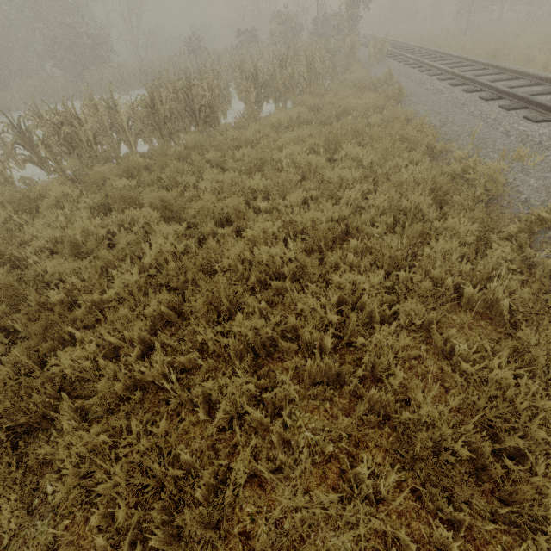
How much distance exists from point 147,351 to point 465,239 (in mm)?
4619

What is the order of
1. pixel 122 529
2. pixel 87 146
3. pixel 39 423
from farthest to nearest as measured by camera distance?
pixel 87 146 > pixel 39 423 > pixel 122 529

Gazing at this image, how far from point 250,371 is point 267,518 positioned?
4.26 ft

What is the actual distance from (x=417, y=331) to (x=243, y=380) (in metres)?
2.02

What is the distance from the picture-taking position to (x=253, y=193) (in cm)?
602

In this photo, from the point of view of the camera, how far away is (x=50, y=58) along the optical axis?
20.6 metres

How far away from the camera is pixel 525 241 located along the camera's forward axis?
361 centimetres

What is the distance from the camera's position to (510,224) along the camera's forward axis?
3957 millimetres

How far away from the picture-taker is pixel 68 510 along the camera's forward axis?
240 cm

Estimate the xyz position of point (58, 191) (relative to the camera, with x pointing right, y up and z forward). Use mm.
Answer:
(-5041, 1954, 6414)

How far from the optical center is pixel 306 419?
107 inches

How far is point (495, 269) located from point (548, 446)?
1.89 meters

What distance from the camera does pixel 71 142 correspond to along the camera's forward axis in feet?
26.6

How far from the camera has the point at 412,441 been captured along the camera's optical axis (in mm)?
2281

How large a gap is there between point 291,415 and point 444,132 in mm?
7533

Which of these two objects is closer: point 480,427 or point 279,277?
point 480,427

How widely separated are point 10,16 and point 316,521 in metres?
33.4

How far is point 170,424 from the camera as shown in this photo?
283 centimetres

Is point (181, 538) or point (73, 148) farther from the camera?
point (73, 148)

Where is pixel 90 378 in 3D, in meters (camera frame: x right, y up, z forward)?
(-2.16, -1.20, 3.22)

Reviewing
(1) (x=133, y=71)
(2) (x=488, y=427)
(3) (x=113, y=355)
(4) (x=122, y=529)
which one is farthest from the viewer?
(1) (x=133, y=71)

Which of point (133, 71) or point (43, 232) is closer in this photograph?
point (43, 232)

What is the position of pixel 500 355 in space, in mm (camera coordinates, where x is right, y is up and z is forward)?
(2177, -778, 2664)
